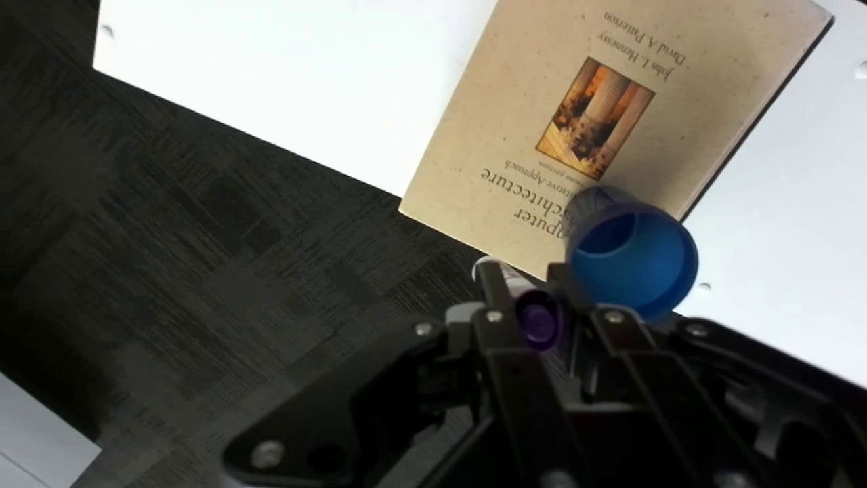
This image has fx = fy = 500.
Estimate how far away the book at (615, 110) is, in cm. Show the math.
Actual span ≈ 18.8 cm
Endpoints: (478, 44), (722, 163)
Apparent span = √((722 - 478)² + (163 - 44)²) = 271 px
Distance from the camera = focal length × actual span / apparent span = 500 × 18.8 / 271 = 34.7 cm
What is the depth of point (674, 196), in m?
0.357
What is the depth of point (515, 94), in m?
0.337
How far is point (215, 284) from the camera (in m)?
1.245
